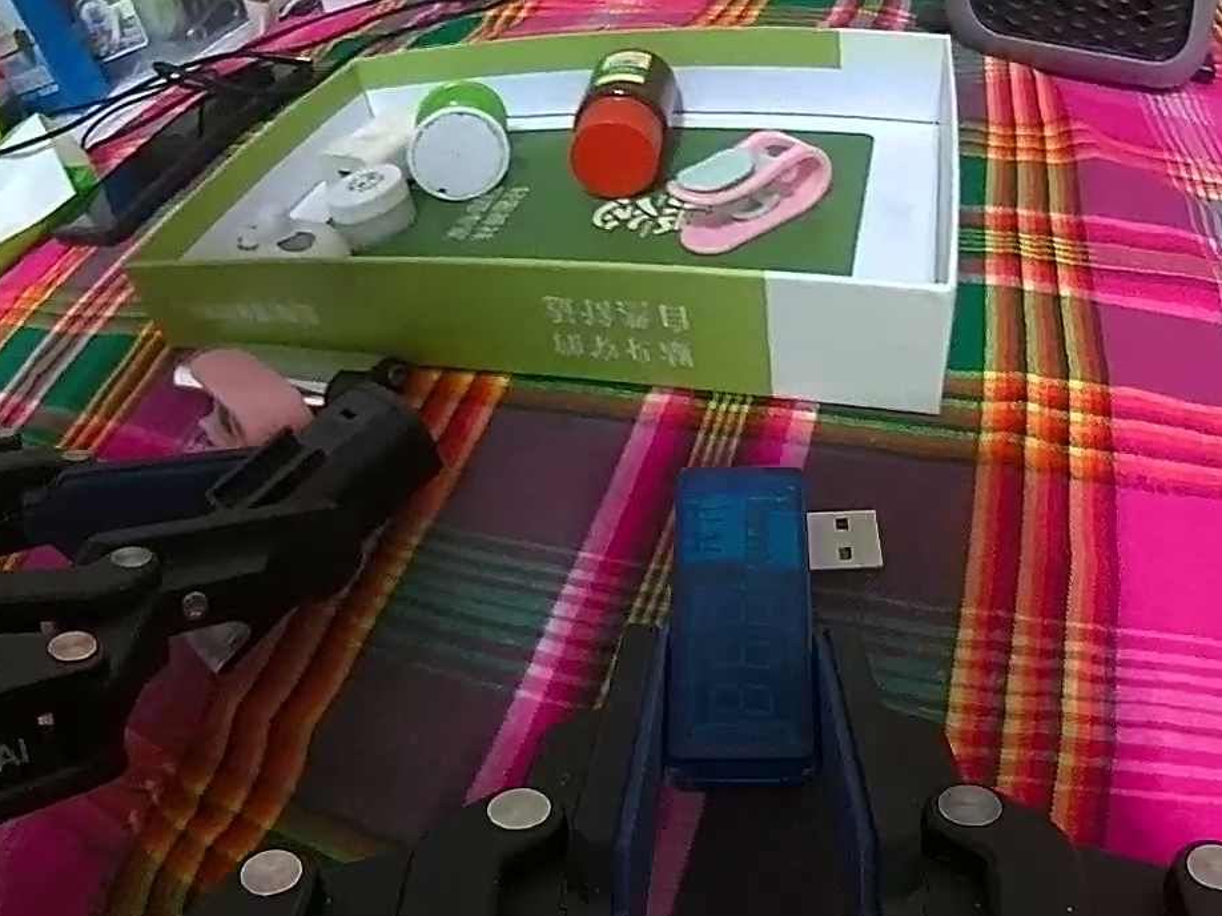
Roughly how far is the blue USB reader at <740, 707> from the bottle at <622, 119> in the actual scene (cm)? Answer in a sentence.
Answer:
Going straight from the blue USB reader at <740, 707> to the bottle at <622, 119> covers 18.0 centimeters.
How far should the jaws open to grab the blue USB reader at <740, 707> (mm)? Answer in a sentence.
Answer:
From the image, the width of the blue USB reader at <740, 707> is estimated at 21 millimeters.
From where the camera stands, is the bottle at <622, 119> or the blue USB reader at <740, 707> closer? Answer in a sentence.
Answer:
In this photo, of the bottle at <622, 119> and the blue USB reader at <740, 707>, the one closer to the camera is the blue USB reader.
